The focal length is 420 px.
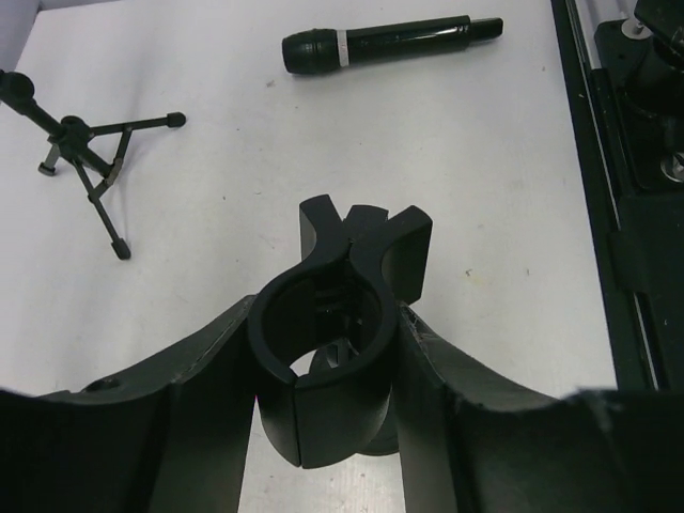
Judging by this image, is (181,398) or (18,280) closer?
(181,398)

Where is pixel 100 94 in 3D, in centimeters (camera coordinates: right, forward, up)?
(-30.6, 53.3, 21.4)

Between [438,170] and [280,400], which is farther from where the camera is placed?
[438,170]

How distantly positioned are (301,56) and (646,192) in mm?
363

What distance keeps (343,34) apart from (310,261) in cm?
38.8

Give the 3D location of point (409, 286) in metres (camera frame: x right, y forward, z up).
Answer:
(0.030, 0.182, -0.011)

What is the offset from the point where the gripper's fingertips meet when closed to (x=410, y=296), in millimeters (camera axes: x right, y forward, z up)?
(37, 38, 1)

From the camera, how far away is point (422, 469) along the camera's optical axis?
83 mm

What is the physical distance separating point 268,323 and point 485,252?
0.292 metres

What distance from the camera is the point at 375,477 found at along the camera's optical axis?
327mm

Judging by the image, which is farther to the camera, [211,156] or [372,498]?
[211,156]

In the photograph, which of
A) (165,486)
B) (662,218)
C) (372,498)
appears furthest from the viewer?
(662,218)

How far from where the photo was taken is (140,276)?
1.402ft

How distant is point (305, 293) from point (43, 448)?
0.099m

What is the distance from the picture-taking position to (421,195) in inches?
16.00

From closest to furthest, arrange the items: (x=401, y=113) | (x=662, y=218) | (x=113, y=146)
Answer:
(x=662, y=218) < (x=401, y=113) < (x=113, y=146)

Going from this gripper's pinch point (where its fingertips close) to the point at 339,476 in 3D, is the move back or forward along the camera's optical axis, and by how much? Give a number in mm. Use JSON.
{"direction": "forward", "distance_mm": 182}

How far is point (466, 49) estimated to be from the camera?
18.06 inches

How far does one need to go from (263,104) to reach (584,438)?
19.62 inches

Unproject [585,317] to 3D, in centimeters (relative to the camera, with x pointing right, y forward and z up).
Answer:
(20.2, 34.2, -4.7)

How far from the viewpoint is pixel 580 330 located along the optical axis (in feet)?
1.114

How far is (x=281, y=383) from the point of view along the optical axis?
107 millimetres

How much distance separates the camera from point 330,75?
0.478 metres

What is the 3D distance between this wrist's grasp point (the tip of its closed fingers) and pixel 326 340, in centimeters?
1.4

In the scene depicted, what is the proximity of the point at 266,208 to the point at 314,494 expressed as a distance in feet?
0.865

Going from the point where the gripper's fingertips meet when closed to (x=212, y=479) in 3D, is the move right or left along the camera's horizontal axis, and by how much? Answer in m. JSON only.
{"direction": "left", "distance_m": 0.023}

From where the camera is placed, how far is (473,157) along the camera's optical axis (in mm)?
411
